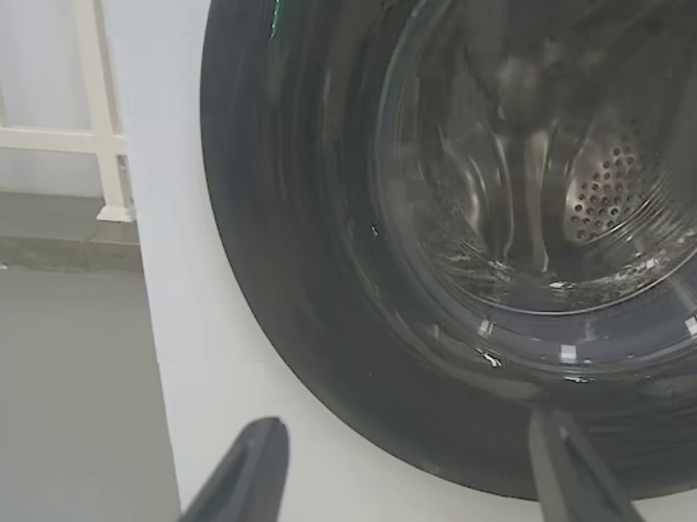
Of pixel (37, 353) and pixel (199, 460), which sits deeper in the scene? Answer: Pixel (37, 353) is the farther one.
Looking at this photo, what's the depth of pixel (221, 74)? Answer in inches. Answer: 14.9 inches.
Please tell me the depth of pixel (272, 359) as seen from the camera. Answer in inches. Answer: The camera is 18.6 inches from pixel (272, 359).
